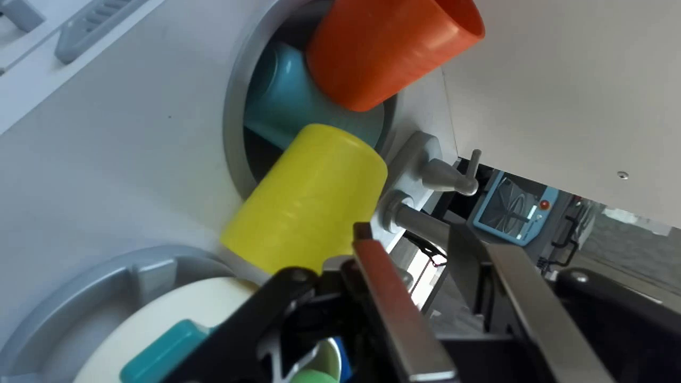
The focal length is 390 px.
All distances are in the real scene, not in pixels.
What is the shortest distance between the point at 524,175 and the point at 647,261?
262.2 cm

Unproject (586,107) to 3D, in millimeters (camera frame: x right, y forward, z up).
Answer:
(180, 288, 64)

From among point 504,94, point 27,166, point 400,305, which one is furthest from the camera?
point 504,94

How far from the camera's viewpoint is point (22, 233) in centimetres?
15.7

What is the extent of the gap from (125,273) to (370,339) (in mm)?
138

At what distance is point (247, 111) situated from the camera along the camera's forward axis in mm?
231

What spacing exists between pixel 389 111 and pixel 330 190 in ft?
0.48

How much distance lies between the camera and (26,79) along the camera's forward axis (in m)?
0.18

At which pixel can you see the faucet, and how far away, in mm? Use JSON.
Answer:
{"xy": [425, 226], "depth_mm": 326}

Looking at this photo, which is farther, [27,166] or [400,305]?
[27,166]

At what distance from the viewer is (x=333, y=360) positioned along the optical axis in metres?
0.21

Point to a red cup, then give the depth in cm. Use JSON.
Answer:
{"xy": [383, 53], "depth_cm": 20.2}

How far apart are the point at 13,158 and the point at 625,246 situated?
298.7cm

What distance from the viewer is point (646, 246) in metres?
2.40

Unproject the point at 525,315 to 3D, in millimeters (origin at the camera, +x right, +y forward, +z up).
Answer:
(46, 98, -31)

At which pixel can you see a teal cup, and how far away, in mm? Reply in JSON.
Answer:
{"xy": [298, 101], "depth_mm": 237}

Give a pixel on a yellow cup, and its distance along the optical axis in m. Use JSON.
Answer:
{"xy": [313, 197], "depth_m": 0.186}

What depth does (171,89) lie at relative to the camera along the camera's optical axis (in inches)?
7.07

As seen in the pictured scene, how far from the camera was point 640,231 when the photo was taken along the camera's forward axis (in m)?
2.42

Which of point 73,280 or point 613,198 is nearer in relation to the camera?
point 73,280

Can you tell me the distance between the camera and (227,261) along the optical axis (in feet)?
0.80
